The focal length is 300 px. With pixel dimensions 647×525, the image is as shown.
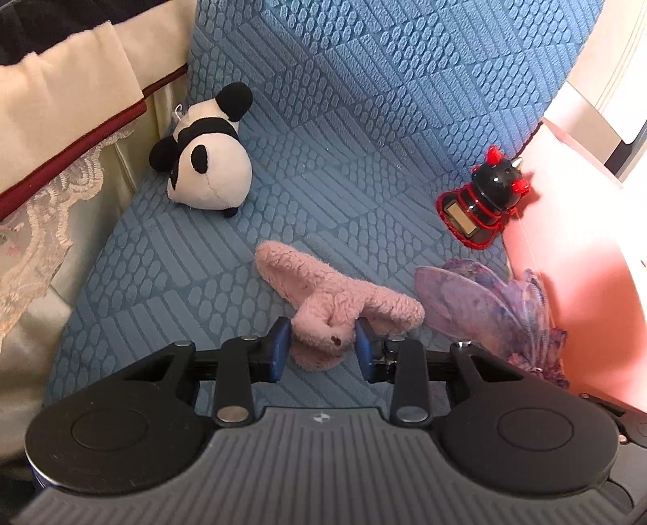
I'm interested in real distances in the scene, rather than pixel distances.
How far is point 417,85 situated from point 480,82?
65 millimetres

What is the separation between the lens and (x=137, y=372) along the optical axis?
0.240ft

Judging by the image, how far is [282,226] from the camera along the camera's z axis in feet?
0.776

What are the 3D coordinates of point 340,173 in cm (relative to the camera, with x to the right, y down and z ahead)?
(1.6, -8.1, 28.7)

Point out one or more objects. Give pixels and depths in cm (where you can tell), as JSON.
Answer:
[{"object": "little panda plush", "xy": [206, 161], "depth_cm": 18.3}, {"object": "blue textured cushion", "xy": [343, 121], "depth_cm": 29.6}, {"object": "pink fuzzy plush", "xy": [323, 303]}]

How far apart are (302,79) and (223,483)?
309mm

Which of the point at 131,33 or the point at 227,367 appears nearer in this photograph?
the point at 227,367

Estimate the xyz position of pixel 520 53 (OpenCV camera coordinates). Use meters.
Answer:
(0.189, -0.195, 0.196)

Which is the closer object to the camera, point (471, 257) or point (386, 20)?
point (386, 20)

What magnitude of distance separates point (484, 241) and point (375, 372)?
246 millimetres

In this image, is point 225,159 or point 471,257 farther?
point 471,257

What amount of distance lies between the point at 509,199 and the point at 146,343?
320 millimetres

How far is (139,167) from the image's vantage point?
24.4 cm

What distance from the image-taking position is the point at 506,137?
0.886ft

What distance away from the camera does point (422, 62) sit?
233 mm

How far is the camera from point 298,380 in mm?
180

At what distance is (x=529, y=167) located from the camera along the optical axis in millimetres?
271

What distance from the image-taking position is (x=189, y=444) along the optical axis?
0.158ft
